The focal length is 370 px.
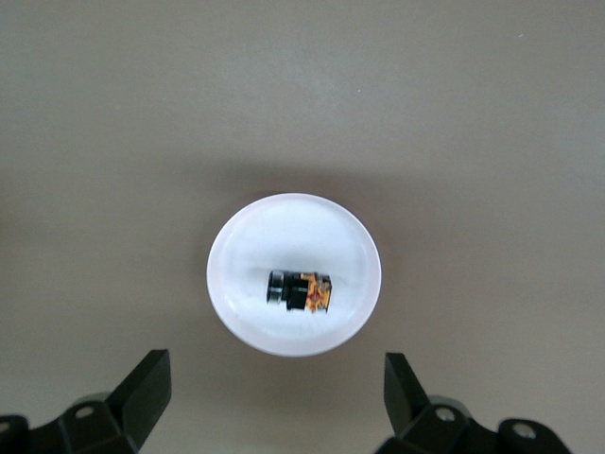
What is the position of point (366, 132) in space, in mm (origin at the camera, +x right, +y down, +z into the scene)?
(62, -97, 371)

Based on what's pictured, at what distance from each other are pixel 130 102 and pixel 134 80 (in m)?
0.021

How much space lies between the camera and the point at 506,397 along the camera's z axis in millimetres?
447

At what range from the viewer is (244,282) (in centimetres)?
40.7

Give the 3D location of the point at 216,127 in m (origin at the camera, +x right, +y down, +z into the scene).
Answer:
(-0.089, -0.103, 0.370)

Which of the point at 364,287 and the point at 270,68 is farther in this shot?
the point at 364,287

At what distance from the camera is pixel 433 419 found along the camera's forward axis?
4.04 inches

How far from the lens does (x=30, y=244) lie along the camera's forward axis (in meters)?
0.401

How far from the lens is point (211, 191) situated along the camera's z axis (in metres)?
0.386

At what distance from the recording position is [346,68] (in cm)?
35.6

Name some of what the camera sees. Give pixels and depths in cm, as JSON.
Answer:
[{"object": "plate", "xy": [294, 232], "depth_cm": 39.3}, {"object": "switch", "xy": [301, 292], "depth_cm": 38.1}]

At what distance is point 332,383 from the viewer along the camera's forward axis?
1.452ft

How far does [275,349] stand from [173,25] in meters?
0.351

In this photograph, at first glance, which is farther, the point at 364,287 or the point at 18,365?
the point at 18,365

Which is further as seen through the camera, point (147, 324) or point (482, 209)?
point (147, 324)

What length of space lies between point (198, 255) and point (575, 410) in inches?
19.51

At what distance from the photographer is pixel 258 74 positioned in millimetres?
358

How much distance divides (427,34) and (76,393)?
0.568m
